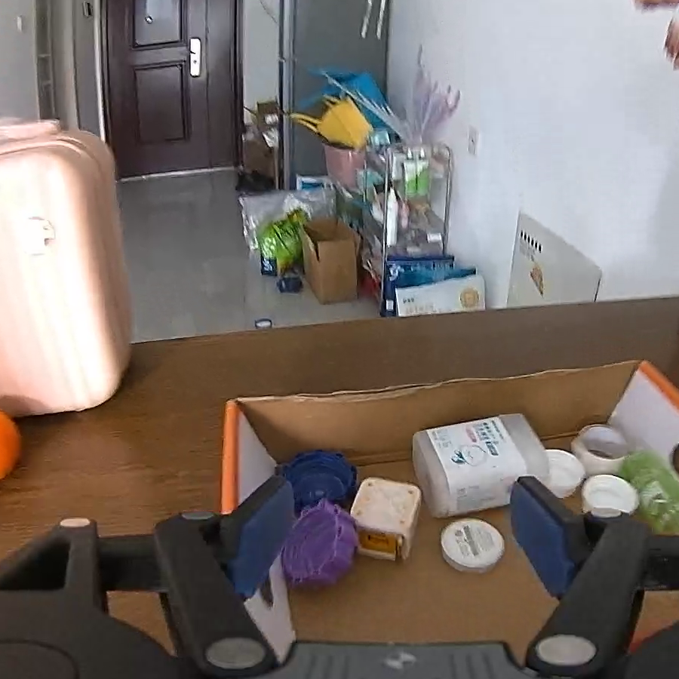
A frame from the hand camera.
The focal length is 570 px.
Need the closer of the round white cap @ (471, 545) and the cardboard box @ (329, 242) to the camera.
round white cap

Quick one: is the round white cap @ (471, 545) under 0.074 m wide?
Yes

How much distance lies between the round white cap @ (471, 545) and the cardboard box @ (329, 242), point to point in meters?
2.15

